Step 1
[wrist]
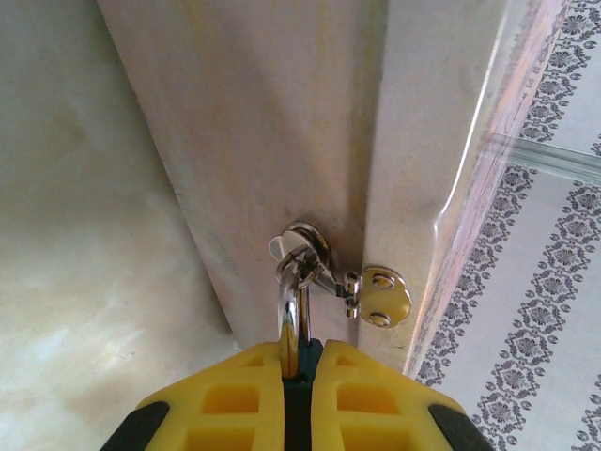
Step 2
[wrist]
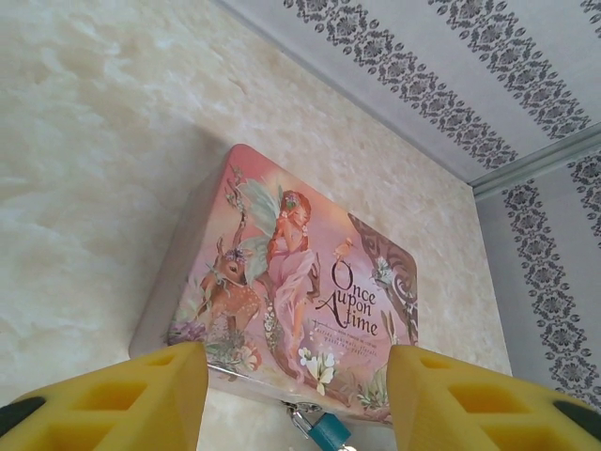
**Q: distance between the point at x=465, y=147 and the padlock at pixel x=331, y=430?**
About 67.6 cm.

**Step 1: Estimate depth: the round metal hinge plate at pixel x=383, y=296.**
About 8.4 cm.

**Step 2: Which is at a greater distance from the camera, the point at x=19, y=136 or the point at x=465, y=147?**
The point at x=465, y=147.

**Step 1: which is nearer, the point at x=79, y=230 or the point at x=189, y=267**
The point at x=79, y=230.

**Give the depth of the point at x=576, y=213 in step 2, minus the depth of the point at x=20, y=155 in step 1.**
62.5 cm.

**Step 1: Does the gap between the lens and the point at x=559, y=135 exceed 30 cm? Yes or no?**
Yes.

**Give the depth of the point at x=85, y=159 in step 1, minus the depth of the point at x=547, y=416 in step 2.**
4.0 cm.

